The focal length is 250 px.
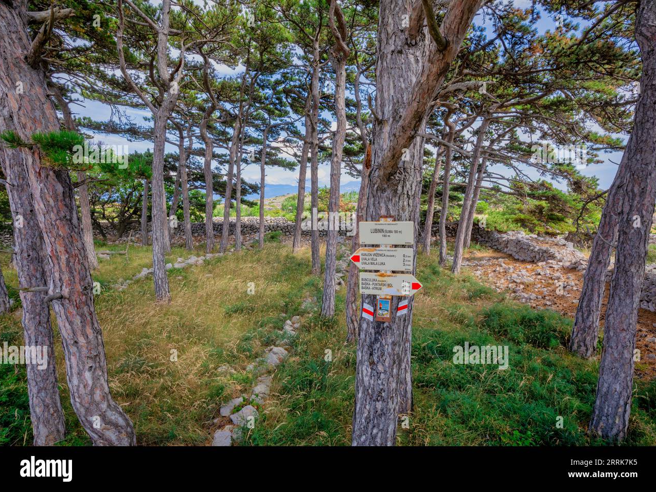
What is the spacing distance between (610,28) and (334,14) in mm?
5114

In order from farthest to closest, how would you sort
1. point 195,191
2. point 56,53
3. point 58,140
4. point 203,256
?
point 195,191
point 203,256
point 56,53
point 58,140

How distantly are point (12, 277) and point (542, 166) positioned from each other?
14128 millimetres

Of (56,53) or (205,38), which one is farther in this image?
(205,38)

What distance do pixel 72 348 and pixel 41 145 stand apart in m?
1.98

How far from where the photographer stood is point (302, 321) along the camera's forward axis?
19.5 feet

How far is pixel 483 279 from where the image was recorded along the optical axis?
33.8 ft

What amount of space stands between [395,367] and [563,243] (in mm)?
16447

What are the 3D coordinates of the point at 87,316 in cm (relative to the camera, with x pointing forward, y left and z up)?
(260, 251, -74)

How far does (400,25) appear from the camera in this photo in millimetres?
2232

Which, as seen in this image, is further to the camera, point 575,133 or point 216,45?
point 216,45

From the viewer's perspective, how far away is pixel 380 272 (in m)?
2.24

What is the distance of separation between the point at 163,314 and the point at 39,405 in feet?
9.09

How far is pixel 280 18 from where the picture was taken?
7.27 metres

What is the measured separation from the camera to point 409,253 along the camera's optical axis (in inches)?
84.8

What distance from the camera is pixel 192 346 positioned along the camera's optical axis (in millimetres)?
4588

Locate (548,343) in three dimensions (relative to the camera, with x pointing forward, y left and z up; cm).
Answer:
(543, -483, -214)

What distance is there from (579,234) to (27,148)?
8776 mm

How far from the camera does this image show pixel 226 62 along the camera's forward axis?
8906mm

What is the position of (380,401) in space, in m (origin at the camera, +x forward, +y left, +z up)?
(2.33, -0.50, -1.46)

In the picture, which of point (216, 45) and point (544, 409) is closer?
point (544, 409)

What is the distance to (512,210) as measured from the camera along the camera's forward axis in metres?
16.2

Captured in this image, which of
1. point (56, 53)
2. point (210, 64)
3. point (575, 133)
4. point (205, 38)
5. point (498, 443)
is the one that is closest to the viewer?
point (498, 443)
